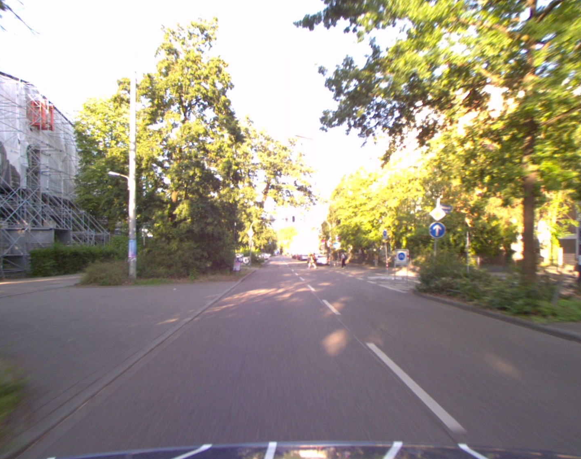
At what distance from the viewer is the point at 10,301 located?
11.4m

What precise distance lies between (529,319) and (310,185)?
45.5m

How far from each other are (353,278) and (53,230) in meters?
21.9

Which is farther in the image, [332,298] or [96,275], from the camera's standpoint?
[96,275]

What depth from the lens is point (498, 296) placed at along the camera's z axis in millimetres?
9115

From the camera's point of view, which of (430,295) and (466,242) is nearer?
(430,295)

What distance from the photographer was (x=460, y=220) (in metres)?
29.6

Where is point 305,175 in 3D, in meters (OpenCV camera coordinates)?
(1.94, -7.27, 51.19)

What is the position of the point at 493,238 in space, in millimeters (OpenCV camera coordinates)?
(15402, 767, 28988)

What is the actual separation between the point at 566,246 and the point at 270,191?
33.3 meters

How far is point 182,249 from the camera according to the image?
19.7 m

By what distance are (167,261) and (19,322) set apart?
10.9 m

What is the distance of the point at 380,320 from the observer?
889 centimetres

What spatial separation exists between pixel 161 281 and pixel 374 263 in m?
29.3

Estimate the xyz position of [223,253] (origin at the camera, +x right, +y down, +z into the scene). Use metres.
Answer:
(-4.16, 1.51, 22.47)

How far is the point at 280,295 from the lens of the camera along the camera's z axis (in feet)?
46.8

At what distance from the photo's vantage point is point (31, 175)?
3339 centimetres

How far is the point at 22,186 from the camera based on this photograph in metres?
32.2

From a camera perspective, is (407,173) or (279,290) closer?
(279,290)

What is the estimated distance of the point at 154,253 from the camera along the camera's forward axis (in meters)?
18.7

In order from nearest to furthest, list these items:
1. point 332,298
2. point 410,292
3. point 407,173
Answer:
point 332,298 → point 410,292 → point 407,173

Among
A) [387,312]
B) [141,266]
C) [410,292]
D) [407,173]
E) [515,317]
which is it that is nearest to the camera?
[515,317]

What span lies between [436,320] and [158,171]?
16.0 metres
